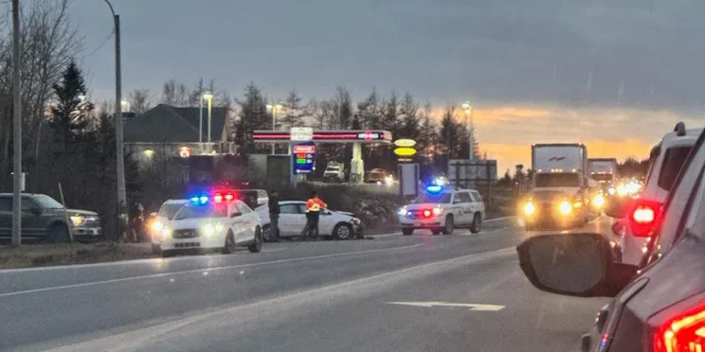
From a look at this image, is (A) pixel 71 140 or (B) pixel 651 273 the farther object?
(A) pixel 71 140

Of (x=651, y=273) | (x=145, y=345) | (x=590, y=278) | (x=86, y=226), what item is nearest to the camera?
(x=651, y=273)

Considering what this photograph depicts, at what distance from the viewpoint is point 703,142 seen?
316 cm

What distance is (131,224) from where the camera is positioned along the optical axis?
33.8 m

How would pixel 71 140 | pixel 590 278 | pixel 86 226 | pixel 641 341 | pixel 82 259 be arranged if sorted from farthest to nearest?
pixel 71 140 > pixel 86 226 > pixel 82 259 > pixel 590 278 > pixel 641 341

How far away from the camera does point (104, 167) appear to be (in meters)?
54.6

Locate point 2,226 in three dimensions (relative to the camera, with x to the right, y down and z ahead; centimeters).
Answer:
(-1111, 161, 3282)

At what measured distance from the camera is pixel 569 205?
134ft

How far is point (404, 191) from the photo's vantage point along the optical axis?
169 ft

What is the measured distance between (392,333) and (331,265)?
430 inches

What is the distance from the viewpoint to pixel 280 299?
14751mm

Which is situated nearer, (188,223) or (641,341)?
(641,341)

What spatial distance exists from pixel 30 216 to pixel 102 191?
8900 mm

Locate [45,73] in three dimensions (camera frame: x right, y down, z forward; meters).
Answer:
(-13.51, -4.52, 45.46)

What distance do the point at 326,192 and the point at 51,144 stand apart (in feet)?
49.3

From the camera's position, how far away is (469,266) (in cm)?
2096

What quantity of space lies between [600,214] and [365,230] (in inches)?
602

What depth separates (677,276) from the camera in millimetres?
2222

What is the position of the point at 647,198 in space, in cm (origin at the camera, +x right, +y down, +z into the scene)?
(305, 23, 1066)

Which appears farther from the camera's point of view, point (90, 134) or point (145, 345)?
point (90, 134)

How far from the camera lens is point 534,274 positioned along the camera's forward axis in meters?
3.81

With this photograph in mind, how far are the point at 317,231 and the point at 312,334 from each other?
2522cm

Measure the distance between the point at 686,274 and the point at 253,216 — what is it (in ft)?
89.5
